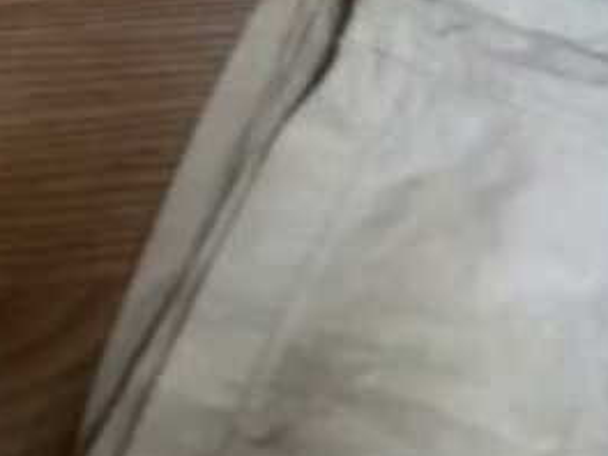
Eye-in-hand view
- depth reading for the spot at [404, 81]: 24.5 cm
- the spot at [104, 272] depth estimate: 24.0 cm
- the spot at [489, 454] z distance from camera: 25.4 cm
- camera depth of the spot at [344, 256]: 24.6 cm
